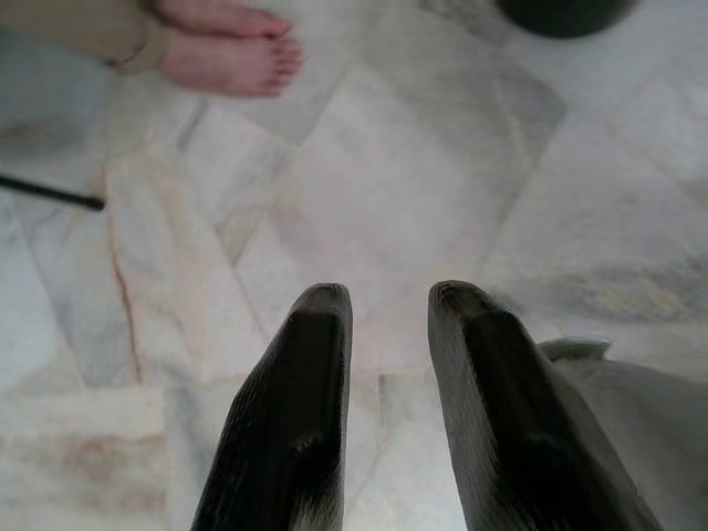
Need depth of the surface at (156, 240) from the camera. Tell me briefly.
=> The surface at (156, 240) sits 814 millimeters from the camera.
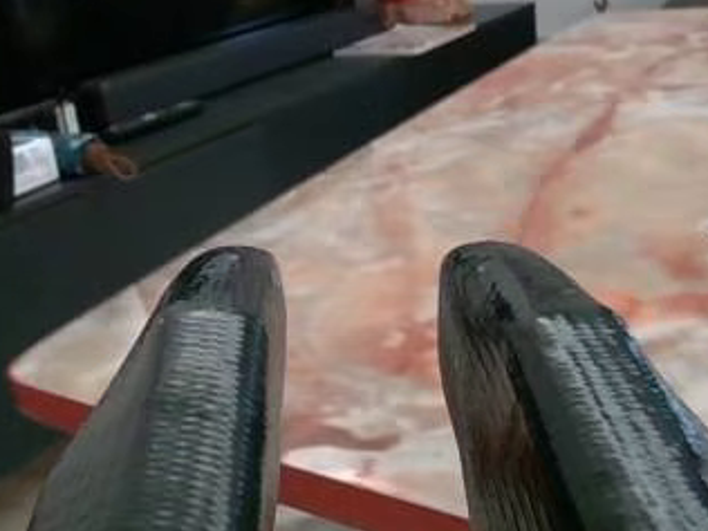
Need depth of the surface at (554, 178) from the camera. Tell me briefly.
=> The surface at (554, 178) sits 536 millimeters from the camera.
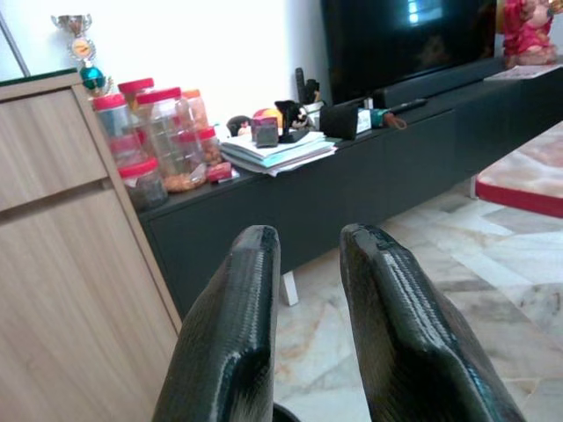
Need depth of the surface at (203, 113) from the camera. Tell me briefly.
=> The surface at (203, 113) sits 1062 millimeters from the camera.
